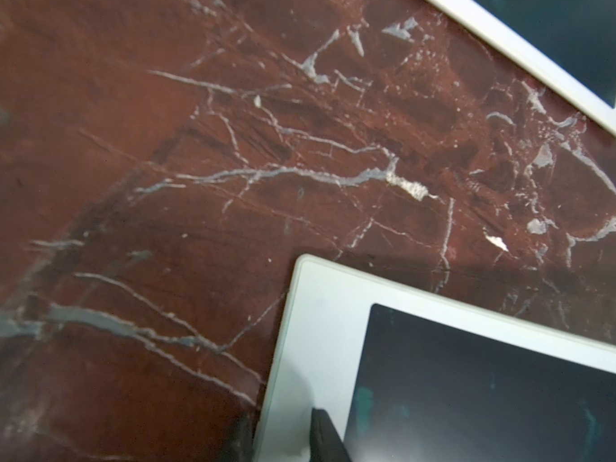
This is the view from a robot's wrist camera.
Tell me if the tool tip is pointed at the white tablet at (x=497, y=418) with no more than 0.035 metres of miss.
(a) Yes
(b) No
(b) No
